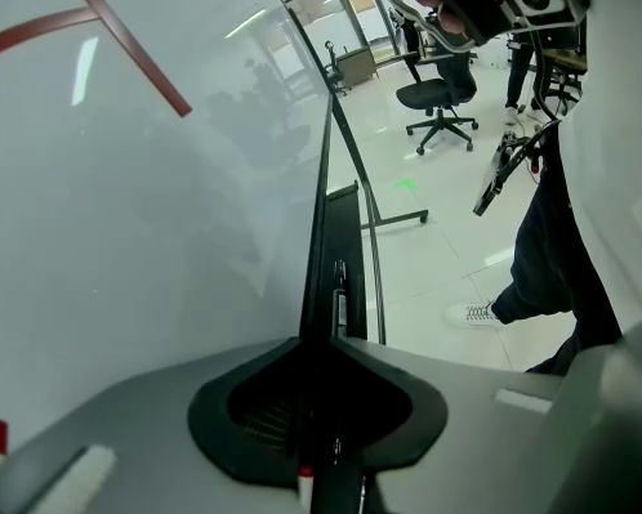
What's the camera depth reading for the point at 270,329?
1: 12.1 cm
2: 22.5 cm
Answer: 1
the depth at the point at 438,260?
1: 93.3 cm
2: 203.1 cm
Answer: 1
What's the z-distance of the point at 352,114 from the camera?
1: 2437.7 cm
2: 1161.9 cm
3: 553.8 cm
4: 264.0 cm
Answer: 4
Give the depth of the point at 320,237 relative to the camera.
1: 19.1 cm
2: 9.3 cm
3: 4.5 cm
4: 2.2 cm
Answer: 1
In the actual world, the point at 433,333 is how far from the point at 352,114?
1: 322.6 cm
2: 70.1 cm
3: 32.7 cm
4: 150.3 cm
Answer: 1
